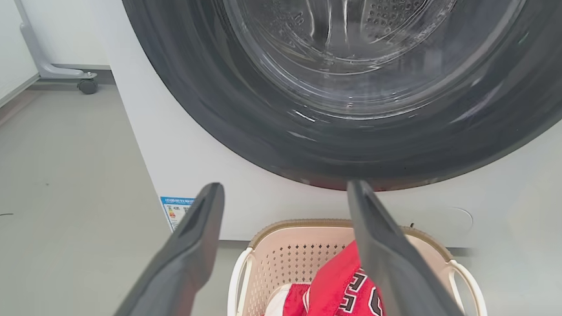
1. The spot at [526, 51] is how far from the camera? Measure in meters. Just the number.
0.31
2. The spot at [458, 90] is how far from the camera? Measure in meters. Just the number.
0.35
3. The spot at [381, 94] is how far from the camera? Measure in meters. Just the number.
0.37
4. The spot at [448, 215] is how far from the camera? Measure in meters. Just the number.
0.48
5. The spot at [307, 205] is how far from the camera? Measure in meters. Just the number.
0.49
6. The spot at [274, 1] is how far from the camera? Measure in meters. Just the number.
0.35
